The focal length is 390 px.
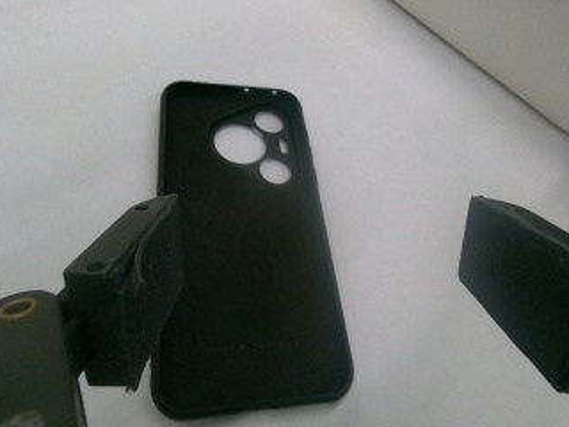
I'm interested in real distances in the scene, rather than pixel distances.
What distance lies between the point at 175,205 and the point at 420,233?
156 mm

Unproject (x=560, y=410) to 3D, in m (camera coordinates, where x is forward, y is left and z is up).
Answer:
(0.179, -0.129, -0.092)

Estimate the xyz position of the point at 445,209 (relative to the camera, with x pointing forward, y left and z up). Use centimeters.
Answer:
(22.8, -9.5, 0.3)

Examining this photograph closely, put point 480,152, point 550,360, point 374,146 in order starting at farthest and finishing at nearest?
1. point 480,152
2. point 374,146
3. point 550,360

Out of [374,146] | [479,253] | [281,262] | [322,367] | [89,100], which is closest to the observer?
[479,253]

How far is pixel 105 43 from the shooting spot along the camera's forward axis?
23.0cm

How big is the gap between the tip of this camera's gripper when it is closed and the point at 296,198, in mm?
91

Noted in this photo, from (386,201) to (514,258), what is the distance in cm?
13.7

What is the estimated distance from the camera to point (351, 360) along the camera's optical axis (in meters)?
0.17

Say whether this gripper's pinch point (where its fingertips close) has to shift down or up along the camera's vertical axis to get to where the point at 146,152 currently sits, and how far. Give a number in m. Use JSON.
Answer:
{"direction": "up", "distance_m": 0.033}

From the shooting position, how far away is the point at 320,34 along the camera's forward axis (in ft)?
0.95

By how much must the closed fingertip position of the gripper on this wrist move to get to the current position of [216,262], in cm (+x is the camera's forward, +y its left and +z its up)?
(6.1, 4.0, -2.0)

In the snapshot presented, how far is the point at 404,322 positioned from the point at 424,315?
0.01 metres

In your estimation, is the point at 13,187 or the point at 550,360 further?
the point at 13,187

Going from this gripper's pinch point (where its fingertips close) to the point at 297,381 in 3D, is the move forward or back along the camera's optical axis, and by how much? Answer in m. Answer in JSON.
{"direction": "forward", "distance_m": 0.041}

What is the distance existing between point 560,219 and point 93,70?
0.30 m

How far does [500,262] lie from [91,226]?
15.7 centimetres

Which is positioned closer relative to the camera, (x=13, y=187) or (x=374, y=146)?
(x=13, y=187)

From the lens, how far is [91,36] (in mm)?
231

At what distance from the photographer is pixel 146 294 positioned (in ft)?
0.26

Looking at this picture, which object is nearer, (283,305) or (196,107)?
(283,305)

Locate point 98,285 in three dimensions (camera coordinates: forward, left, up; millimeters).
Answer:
(65, 32, -12)

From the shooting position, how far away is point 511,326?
8.4 centimetres

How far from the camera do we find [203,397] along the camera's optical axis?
142mm

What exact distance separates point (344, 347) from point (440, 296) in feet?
0.21

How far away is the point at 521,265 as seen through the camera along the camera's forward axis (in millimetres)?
81

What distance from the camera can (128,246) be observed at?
73 millimetres
